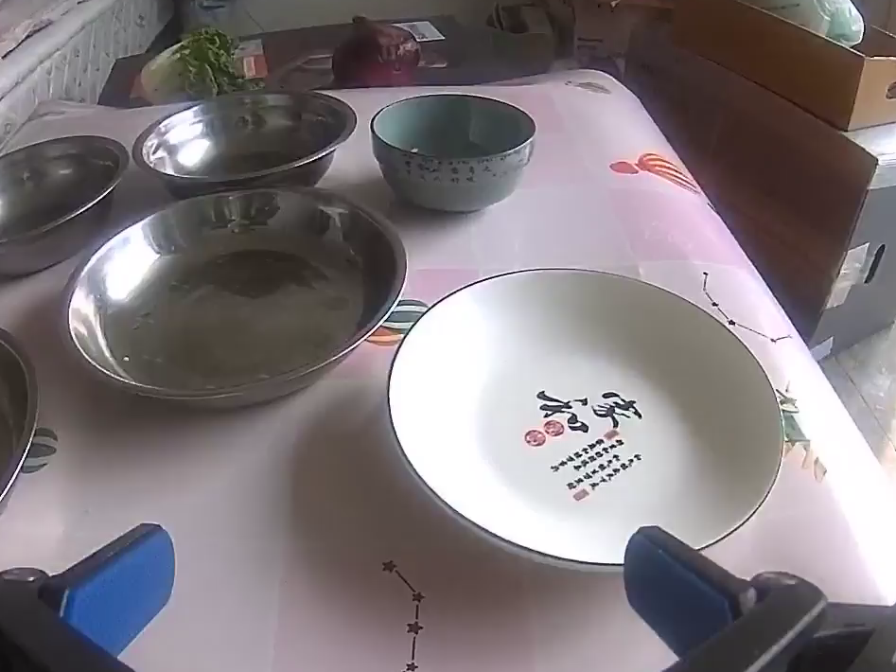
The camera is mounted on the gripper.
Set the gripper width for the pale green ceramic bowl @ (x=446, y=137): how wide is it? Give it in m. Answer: I'd put it at 0.104 metres.
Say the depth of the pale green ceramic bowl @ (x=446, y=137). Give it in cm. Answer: The pale green ceramic bowl @ (x=446, y=137) sits about 50.5 centimetres away.
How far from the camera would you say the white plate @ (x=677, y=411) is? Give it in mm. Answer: 326 millimetres.
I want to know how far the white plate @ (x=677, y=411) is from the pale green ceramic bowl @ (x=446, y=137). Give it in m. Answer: My estimate is 0.281 metres.
